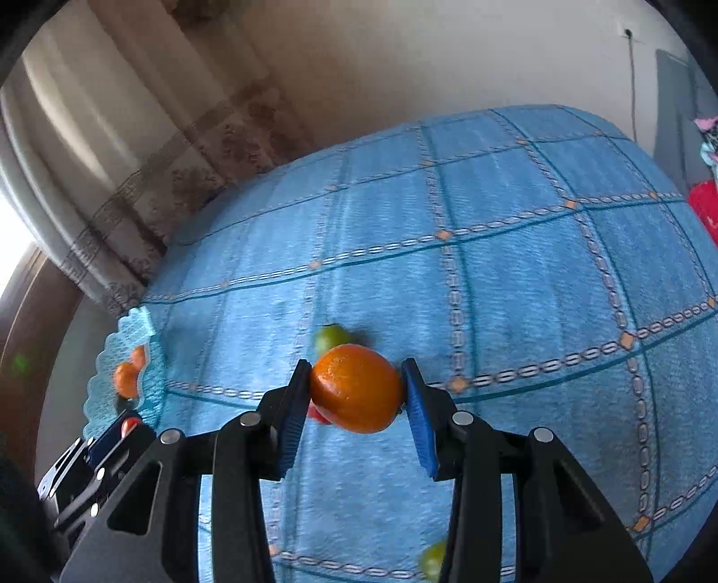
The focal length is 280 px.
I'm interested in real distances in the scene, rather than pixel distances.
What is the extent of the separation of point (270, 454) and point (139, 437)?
0.371ft

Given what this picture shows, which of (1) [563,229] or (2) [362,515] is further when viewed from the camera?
(1) [563,229]

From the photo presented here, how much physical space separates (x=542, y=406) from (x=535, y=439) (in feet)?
0.301

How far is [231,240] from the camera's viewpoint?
1.188ft

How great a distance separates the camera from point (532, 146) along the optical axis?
242 millimetres

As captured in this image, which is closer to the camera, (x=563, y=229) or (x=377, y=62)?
(x=563, y=229)

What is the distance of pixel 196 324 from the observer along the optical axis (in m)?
0.294

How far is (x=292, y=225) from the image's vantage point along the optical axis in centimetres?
32.3

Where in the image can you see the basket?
(147, 332)

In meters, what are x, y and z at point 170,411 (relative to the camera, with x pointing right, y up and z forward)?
(-0.206, -0.127, 0.235)

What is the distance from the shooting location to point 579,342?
0.445ft

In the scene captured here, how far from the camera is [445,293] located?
200 mm

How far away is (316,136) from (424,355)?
3.529ft

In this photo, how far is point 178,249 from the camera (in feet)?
1.401

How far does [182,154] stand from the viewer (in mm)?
480

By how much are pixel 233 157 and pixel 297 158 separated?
16.09 inches

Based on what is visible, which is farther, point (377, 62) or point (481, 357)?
point (377, 62)

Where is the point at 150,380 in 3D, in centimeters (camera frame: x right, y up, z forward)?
(-20.0, -8.1, 20.4)
